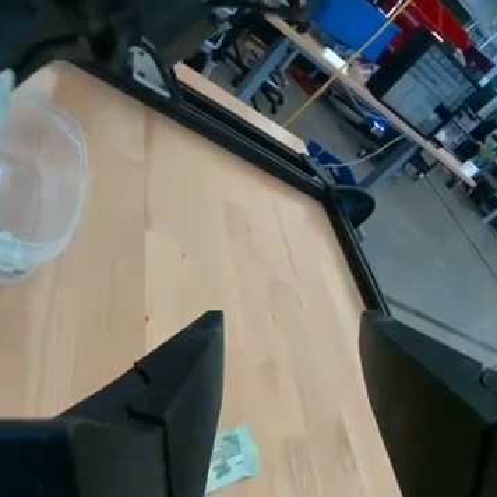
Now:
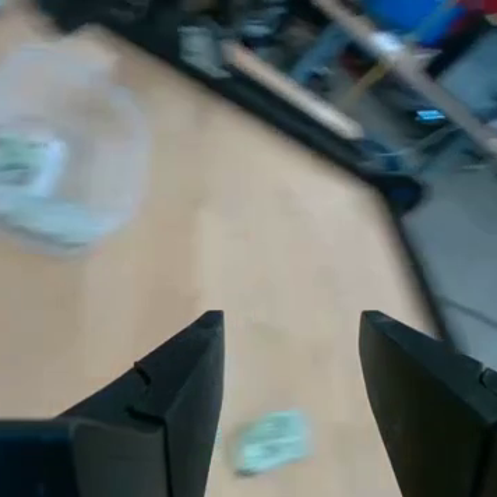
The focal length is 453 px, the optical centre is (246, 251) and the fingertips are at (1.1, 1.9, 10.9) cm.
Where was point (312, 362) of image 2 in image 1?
[262, 376]
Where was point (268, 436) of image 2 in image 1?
[219, 455]
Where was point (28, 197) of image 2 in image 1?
out of view
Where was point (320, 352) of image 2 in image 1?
[271, 366]
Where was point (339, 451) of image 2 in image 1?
[290, 467]
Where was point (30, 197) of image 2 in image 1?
out of view
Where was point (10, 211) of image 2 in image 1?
out of view
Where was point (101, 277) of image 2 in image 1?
[42, 303]
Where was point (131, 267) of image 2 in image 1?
[75, 291]
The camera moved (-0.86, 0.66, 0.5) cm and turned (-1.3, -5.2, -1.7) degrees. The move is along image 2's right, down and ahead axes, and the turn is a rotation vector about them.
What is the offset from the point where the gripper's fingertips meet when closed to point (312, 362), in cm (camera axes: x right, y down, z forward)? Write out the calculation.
Match in image 1: (262, 376)
Lens distortion: small
With the camera's turn undone = (262, 376) rotated by (1.3, 5.2, 1.7) degrees = (300, 367)
Parallax in x = 300 - 312 = -12 px
Pixels from centre = 300 - 246 = 54 px
Depth = (focal length * move right - pixels from centre * move ahead) / parallax = (453 * (-0.86) - 54 * 0.5) / (-12) = (-389.58 - 27) / (-12) = -416.58 / (-12) = 34.7 cm
Right of the camera = (x - centre x) * depth / focal length = (312 - 246) * 34.7 / 453 = 5.1 cm
Down from the camera = (y - centre y) * depth / focal length = (362 - 251) * 34.7 / 453 = 8.5 cm
From the fingertips = (right, down, depth) - fingertips = (5.1, 8.5, 34.7) - (1.1, 1.9, 10.9) = (4.0, 6.6, 23.8) cm
Between the fingers? no
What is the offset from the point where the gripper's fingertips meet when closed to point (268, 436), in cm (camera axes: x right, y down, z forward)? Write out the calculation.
Match in image 1: (219, 455)
Lens distortion: small
With the camera's turn undone = (219, 455) rotated by (1.3, 5.2, 1.7) degrees = (254, 442)
Parallax in x = 254 - 268 = -14 px
Pixels from centre = 254 - 246 = 8 px
Depth = (focal length * move right - pixels from centre * move ahead) / parallax = (453 * (-0.86) - 8 * 0.5) / (-14) = (-389.58 - 4) / (-14) = -393.58 / (-14) = 28.1 cm
Right of the camera = (x - centre x) * depth / focal length = (268 - 246) * 28.1 / 453 = 1.4 cm
Down from the camera = (y - centre y) * depth / focal length = (436 - 251) * 28.1 / 453 = 11.5 cm
From the fingertips = (right, down, depth) - fingertips = (1.4, 11.5, 28.1) - (1.1, 1.9, 10.9) = (0.3, 9.6, 17.2) cm
Between the fingers? no
